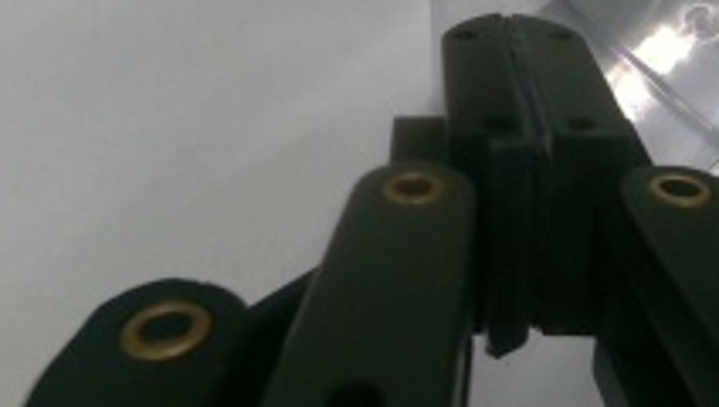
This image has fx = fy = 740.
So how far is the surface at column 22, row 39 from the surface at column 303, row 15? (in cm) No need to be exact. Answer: 6 cm
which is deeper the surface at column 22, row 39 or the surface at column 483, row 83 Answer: the surface at column 22, row 39
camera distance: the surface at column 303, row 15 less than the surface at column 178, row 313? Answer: no
